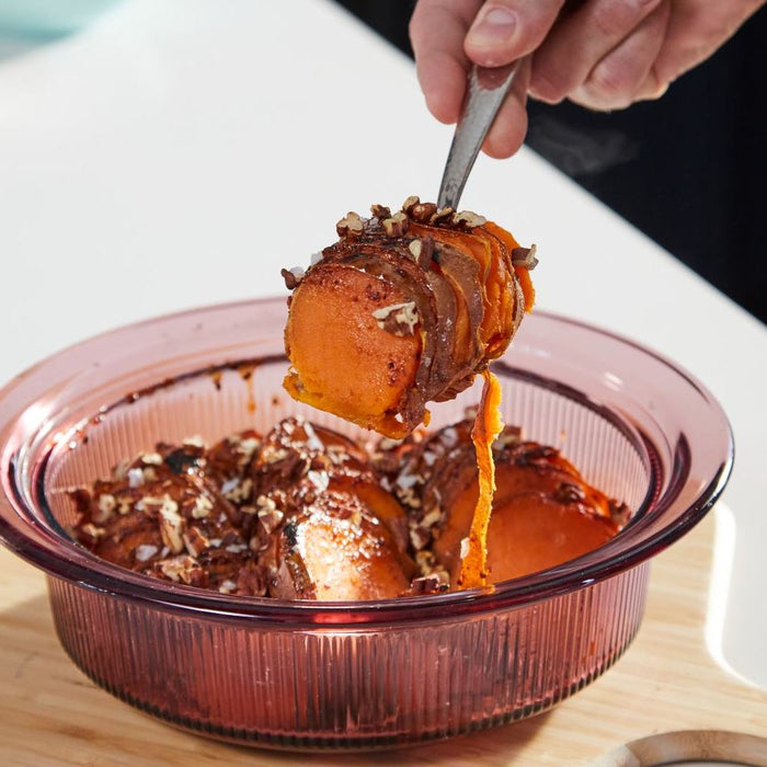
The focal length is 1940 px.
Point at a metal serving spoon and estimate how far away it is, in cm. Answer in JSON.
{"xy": [473, 127], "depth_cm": 60.1}
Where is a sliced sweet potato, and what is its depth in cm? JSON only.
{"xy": [348, 347], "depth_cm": 52.9}
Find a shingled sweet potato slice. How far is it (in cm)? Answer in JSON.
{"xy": [400, 315], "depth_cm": 51.6}
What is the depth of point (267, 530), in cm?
57.7
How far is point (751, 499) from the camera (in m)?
0.71
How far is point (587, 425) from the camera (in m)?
0.65
